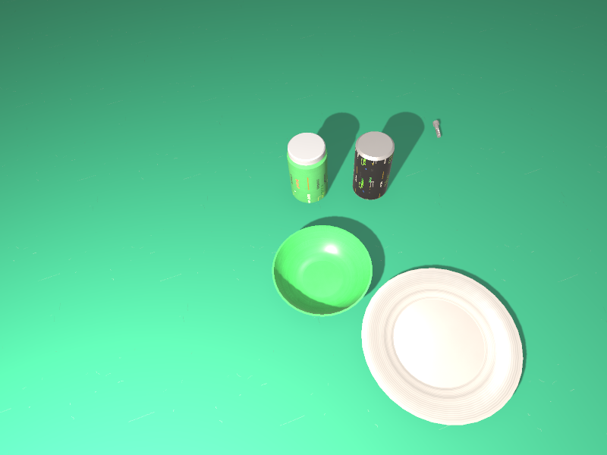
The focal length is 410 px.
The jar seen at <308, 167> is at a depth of 69.1 cm.
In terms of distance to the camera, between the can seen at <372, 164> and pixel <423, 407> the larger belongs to the can seen at <372, 164>.
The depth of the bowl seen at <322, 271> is 70.5 cm.
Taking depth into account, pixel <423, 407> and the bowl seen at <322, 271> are 25.9 cm apart.
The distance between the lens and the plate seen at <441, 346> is 62.8 cm.
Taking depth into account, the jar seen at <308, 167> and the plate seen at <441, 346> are 35.6 cm apart.
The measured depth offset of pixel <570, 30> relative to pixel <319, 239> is 28.6 cm.
